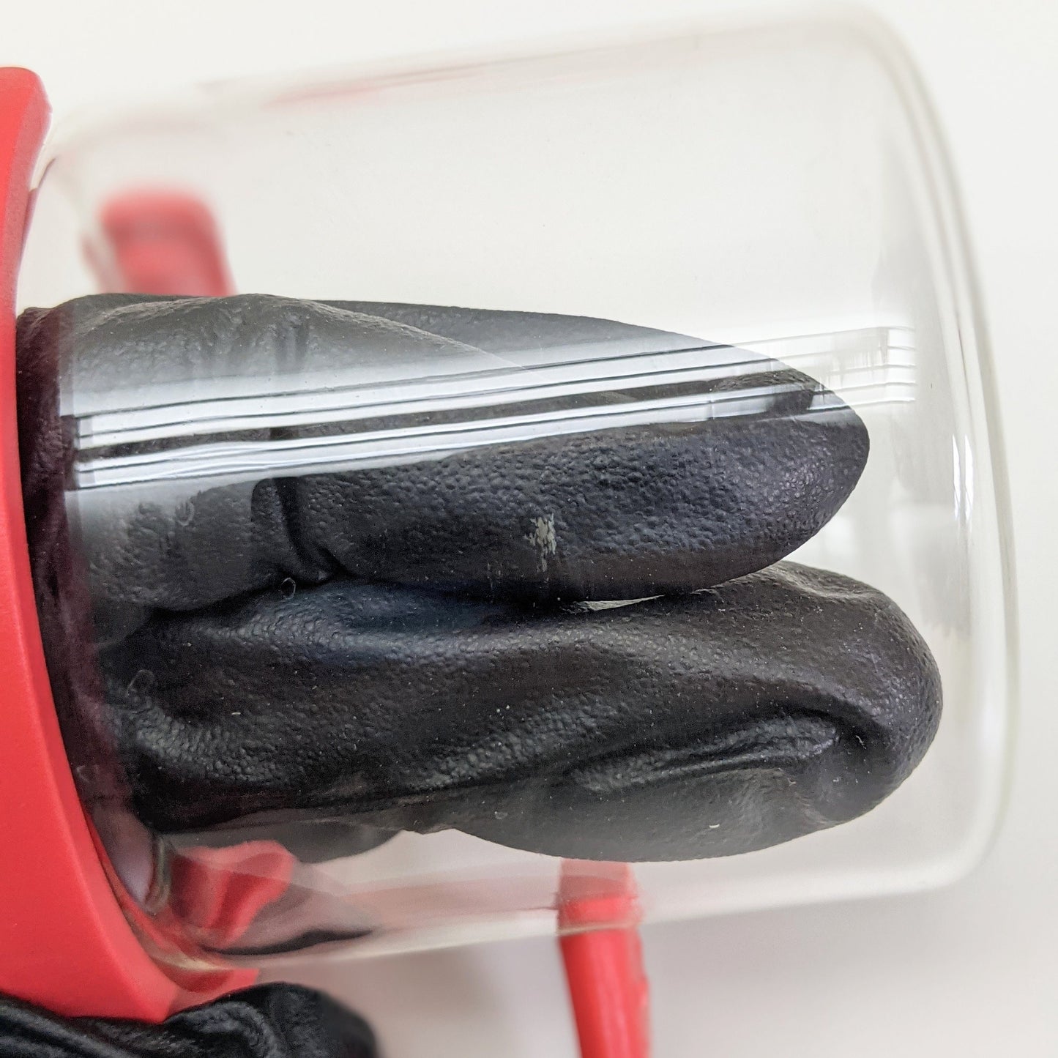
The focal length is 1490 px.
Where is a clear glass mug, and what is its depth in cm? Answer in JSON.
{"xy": [567, 233], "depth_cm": 16.4}
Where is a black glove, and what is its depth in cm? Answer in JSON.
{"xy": [463, 581], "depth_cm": 13.2}
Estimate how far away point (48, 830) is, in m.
0.128
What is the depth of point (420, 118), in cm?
17.7
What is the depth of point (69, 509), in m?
0.131
